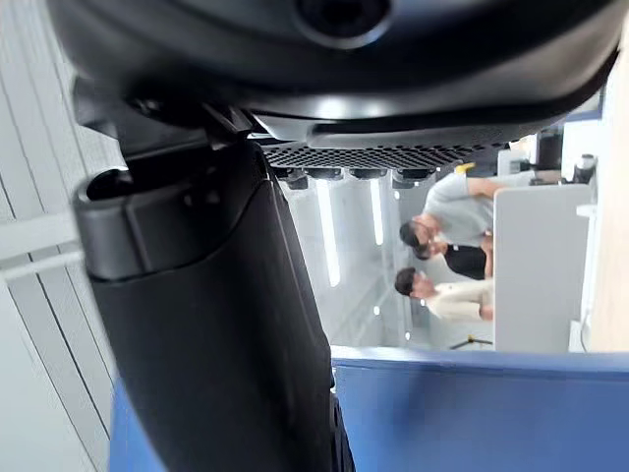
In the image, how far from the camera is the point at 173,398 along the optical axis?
0.061 metres

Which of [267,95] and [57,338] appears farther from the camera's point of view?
[57,338]

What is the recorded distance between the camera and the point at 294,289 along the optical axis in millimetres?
75

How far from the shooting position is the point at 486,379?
13.8 centimetres

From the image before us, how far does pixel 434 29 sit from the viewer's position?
0.137 ft

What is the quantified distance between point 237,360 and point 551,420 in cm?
14.4

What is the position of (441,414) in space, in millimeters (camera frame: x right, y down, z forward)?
(58, 81, 139)

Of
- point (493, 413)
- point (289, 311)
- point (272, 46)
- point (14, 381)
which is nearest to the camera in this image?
point (272, 46)

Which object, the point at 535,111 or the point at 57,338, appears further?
the point at 57,338

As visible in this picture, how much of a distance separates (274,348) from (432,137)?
5.8 centimetres

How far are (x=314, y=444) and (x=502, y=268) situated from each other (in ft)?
4.142

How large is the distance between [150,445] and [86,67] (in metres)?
0.078

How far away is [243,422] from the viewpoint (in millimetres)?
63

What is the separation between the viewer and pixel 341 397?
0.150 metres

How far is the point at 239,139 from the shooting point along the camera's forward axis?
6.2 cm

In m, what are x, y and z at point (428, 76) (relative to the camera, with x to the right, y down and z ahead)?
(0.017, -0.026, 0.047)

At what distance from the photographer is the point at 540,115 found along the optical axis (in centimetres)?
5.6
